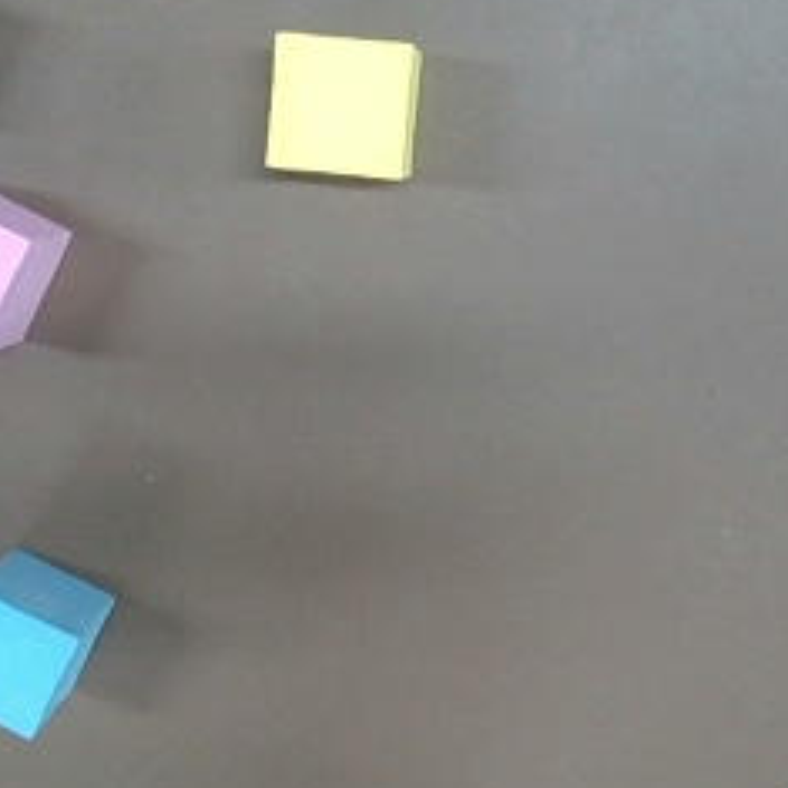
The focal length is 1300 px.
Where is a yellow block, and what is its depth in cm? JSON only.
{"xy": [340, 92], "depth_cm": 57.7}
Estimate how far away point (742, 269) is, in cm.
64.4
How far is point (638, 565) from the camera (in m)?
0.672
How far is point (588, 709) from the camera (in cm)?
68.6
